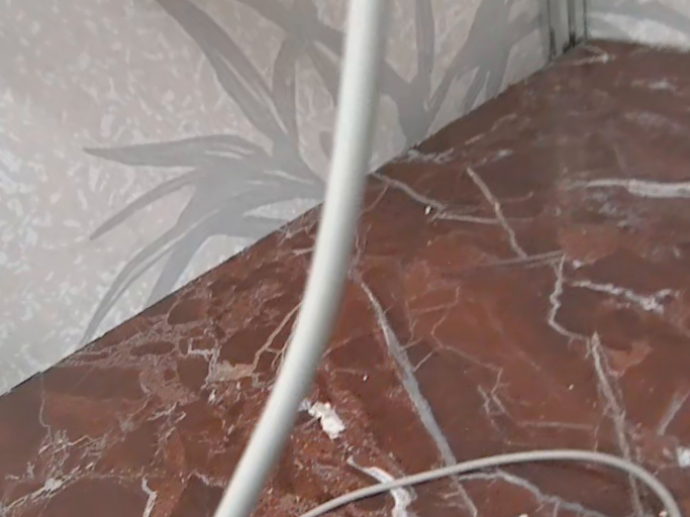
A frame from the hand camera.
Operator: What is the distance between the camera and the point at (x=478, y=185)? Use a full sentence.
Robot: The point at (x=478, y=185) has a depth from the camera of 57.3 cm.
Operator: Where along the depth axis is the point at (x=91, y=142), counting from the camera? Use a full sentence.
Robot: Along the camera's viewing axis, the point at (x=91, y=142) is 57.6 cm out.
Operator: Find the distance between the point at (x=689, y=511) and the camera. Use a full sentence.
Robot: In camera coordinates, the point at (x=689, y=511) has a depth of 30.4 cm.
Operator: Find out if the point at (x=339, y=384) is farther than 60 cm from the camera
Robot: no
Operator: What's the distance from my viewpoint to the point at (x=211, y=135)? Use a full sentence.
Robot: In this image, the depth of the point at (x=211, y=135) is roughly 63.2 cm.
